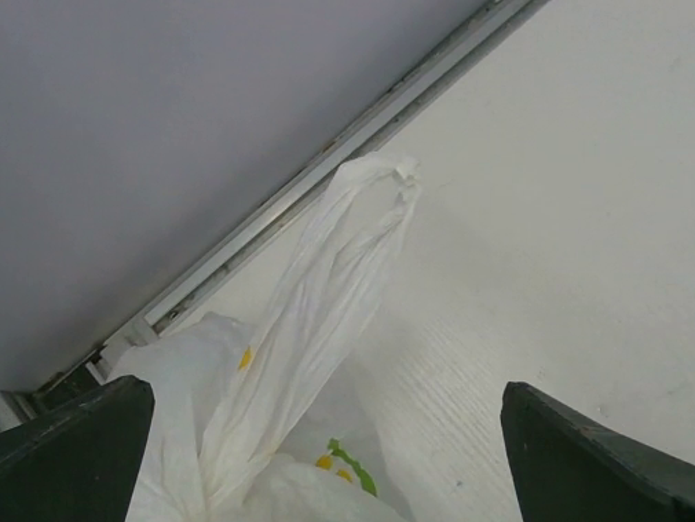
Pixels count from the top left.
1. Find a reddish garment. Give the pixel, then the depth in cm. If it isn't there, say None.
None
